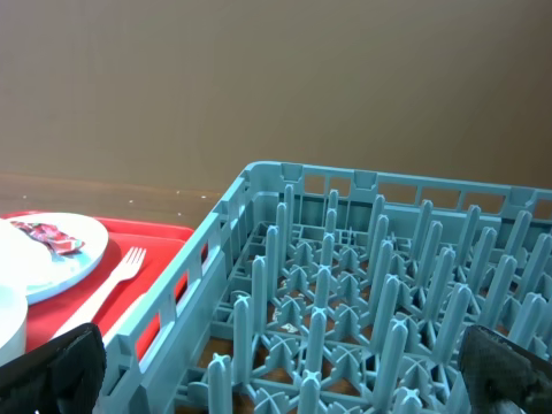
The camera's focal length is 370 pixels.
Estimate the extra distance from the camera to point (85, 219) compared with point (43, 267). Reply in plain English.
Along the viewing axis, point (85, 219) lies beyond point (43, 267) by 10.8 centimetres.

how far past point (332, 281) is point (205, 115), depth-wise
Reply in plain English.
The camera's distance to point (205, 115) is greater than its distance to point (332, 281) by 19.0 centimetres.

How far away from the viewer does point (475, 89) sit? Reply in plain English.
Point (475, 89) lies at roughly 53.0 centimetres from the camera.

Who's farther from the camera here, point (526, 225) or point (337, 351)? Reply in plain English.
Ranking point (526, 225) and point (337, 351) by depth, the farther comes out as point (526, 225).

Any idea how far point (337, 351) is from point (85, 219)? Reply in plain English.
A straight line from point (337, 351) to point (85, 219) would be 36.2 centimetres long.

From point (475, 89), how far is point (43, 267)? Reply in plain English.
Between point (475, 89) and point (43, 267), the distance is 59.3 centimetres.

